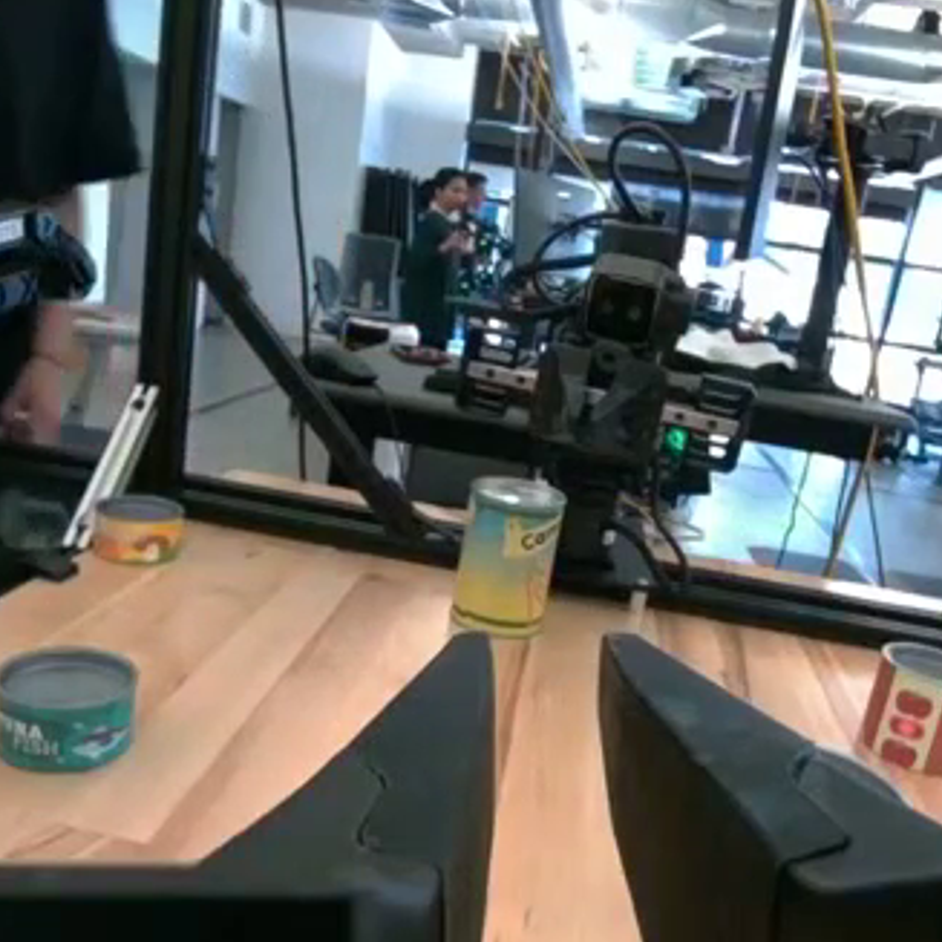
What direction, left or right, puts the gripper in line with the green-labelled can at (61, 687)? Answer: left
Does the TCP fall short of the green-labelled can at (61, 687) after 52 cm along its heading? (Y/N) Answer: N
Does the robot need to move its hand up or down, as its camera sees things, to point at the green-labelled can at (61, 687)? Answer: down
